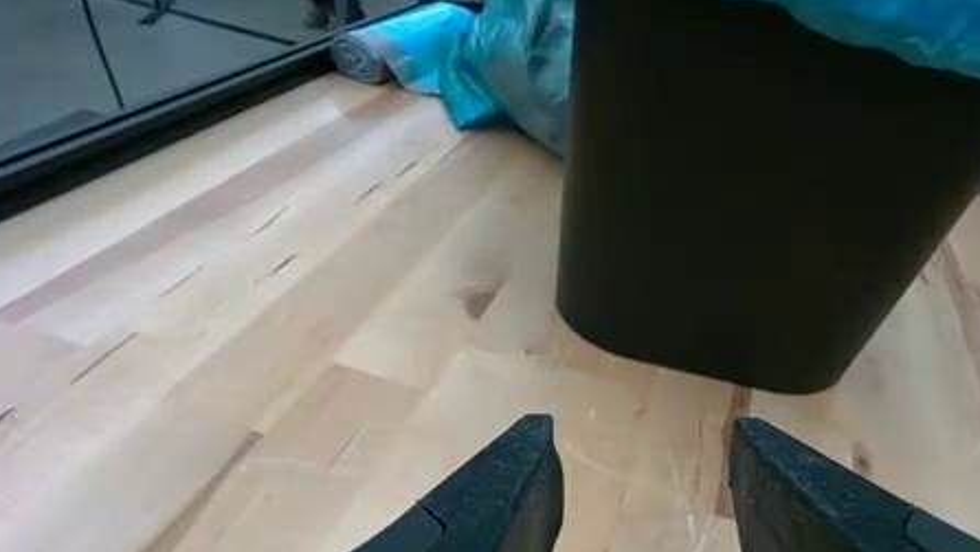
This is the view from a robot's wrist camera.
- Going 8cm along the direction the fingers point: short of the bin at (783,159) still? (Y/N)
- Y
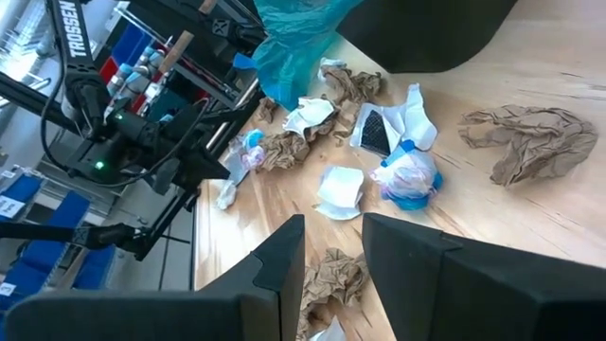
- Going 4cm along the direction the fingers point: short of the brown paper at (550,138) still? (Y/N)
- Y
